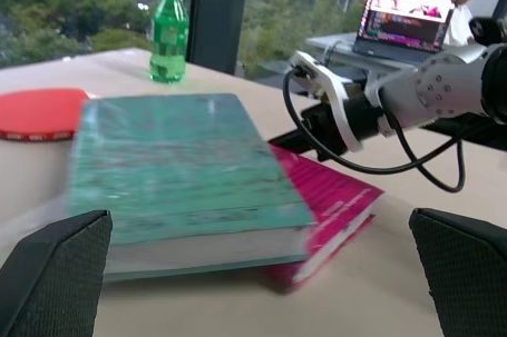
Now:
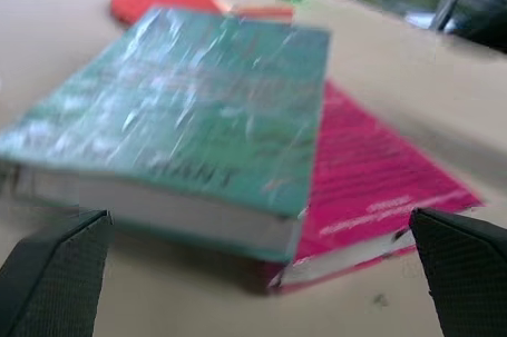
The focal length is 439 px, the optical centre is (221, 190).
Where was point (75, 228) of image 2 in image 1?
on the gripper
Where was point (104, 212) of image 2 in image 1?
on the gripper
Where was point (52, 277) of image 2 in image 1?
on the gripper
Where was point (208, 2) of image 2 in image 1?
[82, 98]
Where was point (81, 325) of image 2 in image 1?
on the gripper
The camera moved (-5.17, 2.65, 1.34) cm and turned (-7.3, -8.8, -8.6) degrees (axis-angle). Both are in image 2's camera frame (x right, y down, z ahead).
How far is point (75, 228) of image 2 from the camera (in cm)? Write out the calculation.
Same point in image 1: it moves with the camera, so can't triangulate
Depth by eye ≈ 8.4 cm
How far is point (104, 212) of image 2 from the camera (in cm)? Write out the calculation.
Same point in image 1: it moves with the camera, so can't triangulate
Depth by eye ≈ 10.1 cm
